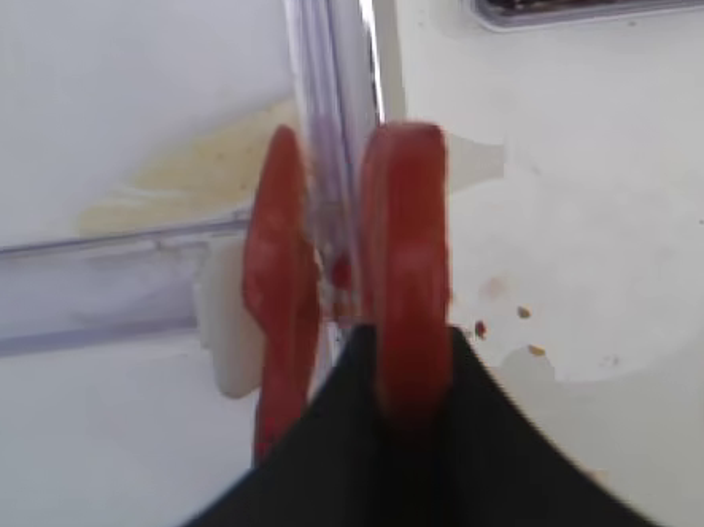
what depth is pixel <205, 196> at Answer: Around 0.25m.
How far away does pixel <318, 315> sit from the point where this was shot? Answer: Roughly 0.22m from the viewpoint.
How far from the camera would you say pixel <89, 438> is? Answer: I'd say 0.27m.
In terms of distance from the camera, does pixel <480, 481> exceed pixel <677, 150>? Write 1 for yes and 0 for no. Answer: 0
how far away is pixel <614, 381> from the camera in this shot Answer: 0.26m from the camera.
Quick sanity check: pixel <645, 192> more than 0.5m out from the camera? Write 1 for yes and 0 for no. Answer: 0
